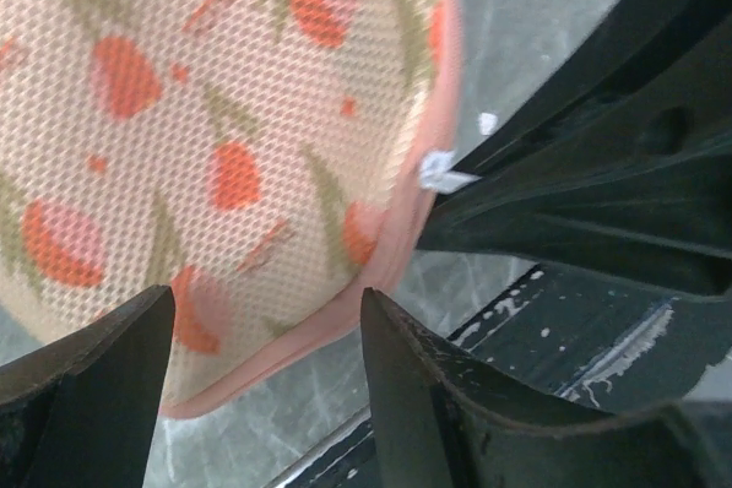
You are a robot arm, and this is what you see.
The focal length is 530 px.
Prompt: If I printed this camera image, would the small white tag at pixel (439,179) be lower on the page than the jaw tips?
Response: No.

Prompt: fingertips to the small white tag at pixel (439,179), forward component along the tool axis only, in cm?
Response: 1.9 cm.

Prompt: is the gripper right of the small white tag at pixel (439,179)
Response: No.

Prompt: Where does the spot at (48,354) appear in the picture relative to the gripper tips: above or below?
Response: Below.

